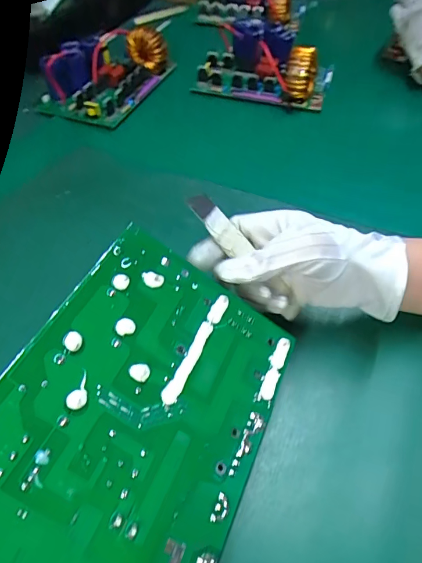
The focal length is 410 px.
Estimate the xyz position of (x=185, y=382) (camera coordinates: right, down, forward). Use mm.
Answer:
(-15, 58, 234)

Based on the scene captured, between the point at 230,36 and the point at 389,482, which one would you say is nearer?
the point at 389,482

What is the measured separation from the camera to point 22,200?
1.535 ft

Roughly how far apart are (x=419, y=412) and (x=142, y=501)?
8.94 inches

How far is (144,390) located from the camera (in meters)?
0.222

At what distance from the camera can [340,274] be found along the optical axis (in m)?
0.292

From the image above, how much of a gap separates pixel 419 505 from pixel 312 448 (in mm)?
77

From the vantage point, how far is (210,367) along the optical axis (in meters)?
0.246

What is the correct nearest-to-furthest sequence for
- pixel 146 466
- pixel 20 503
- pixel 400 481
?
pixel 20 503 → pixel 146 466 → pixel 400 481

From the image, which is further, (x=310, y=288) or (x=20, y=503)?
(x=310, y=288)

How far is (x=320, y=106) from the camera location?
22.97 inches

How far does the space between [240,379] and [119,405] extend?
0.252 feet

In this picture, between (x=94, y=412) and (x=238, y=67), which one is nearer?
(x=94, y=412)

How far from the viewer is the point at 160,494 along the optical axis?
20.3 centimetres

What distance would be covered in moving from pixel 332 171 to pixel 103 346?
63.5 centimetres

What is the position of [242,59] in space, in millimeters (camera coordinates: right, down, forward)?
(48, -333, 612)

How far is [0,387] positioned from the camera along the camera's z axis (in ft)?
0.633

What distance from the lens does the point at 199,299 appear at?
0.263m

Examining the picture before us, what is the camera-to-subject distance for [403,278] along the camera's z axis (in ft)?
0.948

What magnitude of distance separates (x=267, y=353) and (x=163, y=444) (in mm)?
91

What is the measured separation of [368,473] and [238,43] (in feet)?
1.981

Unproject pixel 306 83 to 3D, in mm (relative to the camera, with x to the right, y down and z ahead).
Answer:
(129, -267, 550)

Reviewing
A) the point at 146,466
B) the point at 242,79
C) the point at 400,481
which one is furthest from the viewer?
the point at 242,79
